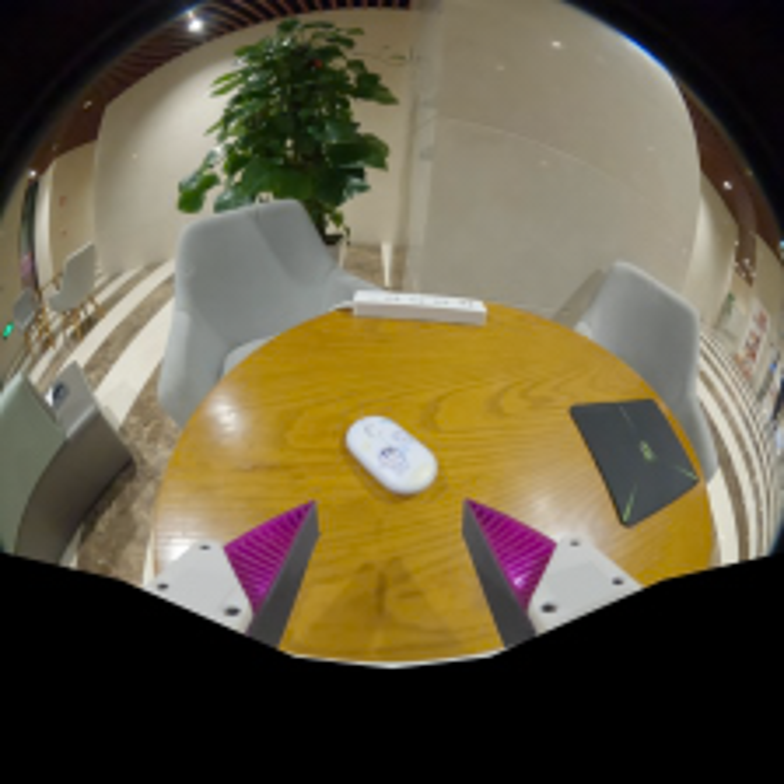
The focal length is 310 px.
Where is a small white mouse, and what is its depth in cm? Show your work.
Position in the image: (383, 446)
Edge pixels: (372, 474), (412, 434)
Apparent size = sqrt((412 - 372)**2 + (474 - 434)**2) = 57 px
Physical size ~ 5.8 cm
Depth = focal length * physical size / apparent size = 310 * 5.8 / 57 = 31.5 cm
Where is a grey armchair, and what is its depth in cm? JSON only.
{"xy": [246, 274], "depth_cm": 88.8}
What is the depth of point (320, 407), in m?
0.363
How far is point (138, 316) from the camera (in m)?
1.971
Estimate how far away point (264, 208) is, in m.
0.844
